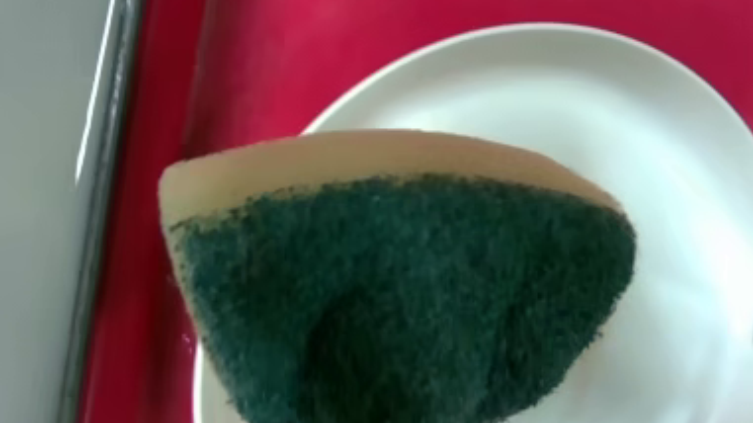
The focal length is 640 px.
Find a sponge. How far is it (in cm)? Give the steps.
Pixel: (404, 263)
Edge pixels: (233, 403), (500, 147)
Size in pixels = sqrt((500 - 233)^2 + (403 - 147)^2) = 370 px
Physical size: about 4.6 cm
Distance from the camera = focal length * physical size / size in pixels = 640 * 4.6 / 370 = 8.0 cm
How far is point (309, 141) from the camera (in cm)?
8.4
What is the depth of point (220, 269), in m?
0.069
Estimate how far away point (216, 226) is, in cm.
6.8
